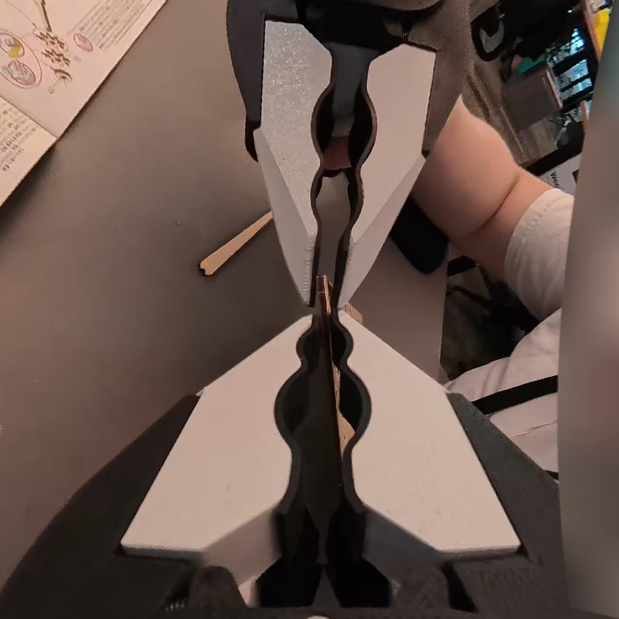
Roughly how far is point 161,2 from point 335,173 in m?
0.146

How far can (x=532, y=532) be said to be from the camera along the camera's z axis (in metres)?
0.061

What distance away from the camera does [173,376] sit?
0.212 meters

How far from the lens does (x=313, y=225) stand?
15.1 centimetres

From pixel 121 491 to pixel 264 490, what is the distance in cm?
2.5

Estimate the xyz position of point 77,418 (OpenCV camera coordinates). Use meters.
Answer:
(-0.098, 0.048, 0.177)

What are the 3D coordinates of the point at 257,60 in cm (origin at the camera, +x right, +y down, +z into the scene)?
(-1.8, -8.6, 15.9)

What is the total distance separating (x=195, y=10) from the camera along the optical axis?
0.982ft

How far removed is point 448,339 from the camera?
6.319 ft

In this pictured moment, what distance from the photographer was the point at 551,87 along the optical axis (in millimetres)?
3752

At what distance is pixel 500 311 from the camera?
2173 mm

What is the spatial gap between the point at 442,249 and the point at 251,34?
34.5 centimetres

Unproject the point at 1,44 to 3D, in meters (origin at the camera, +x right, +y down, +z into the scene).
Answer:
(-0.132, -0.112, 0.201)

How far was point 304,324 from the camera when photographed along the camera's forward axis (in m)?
0.123

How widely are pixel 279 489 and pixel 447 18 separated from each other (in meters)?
0.182

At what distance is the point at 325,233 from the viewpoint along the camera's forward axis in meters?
0.339
